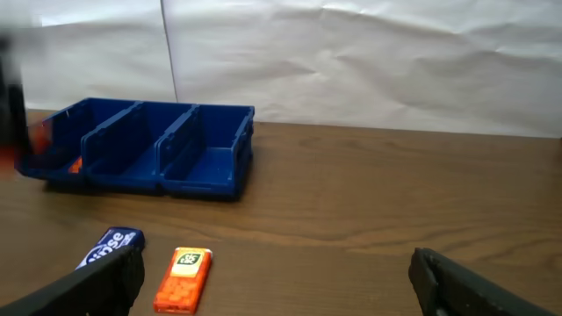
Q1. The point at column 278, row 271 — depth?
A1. 29.5 centimetres

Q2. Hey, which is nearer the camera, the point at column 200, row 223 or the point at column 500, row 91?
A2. the point at column 200, row 223

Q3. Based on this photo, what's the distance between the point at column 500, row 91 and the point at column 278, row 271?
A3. 56.4 centimetres

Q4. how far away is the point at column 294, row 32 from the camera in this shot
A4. 49.5 centimetres

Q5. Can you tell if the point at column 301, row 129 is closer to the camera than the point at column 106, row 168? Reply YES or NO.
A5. NO

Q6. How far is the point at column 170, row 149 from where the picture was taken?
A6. 37.4 centimetres

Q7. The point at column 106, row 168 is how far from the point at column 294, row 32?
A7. 36.6 centimetres

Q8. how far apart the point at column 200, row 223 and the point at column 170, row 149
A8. 10.4 centimetres

